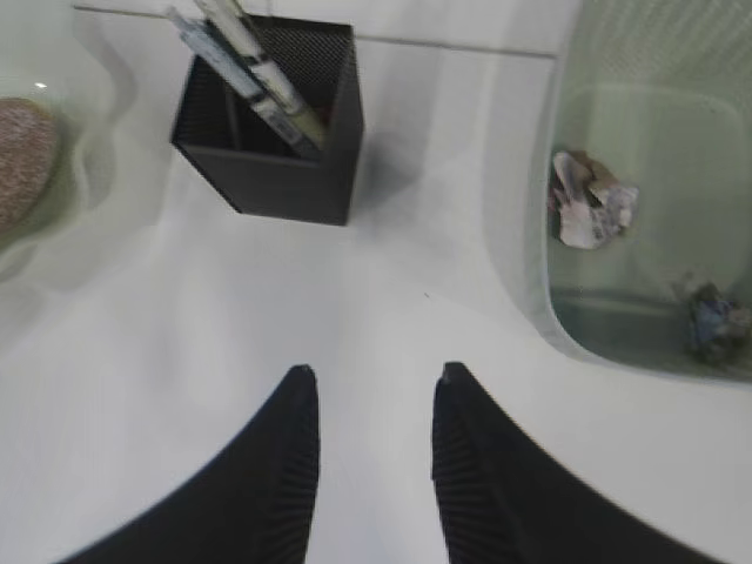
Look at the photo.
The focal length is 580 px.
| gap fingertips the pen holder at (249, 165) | 0.177 metres |
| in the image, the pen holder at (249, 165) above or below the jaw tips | above |
